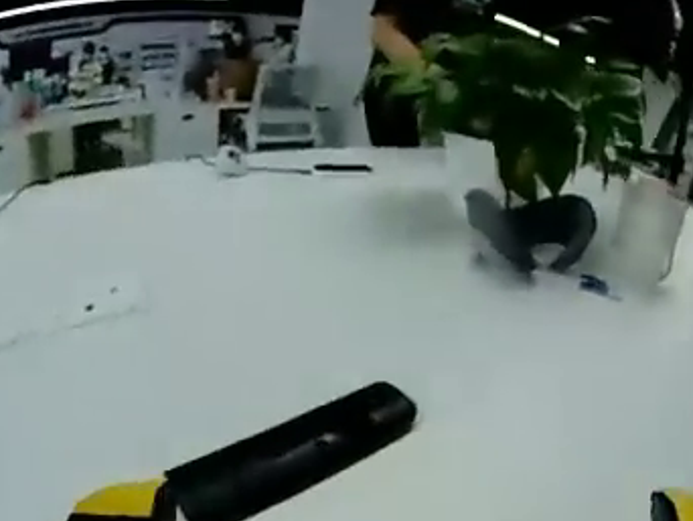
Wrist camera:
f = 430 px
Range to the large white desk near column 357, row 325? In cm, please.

35.2cm

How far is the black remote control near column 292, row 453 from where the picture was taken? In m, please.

0.211m

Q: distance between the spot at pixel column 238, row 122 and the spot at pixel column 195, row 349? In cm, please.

237.8cm

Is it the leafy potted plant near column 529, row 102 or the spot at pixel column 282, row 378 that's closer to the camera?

The spot at pixel column 282, row 378

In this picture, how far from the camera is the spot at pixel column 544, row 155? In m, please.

0.475m

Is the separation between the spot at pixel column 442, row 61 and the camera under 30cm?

No

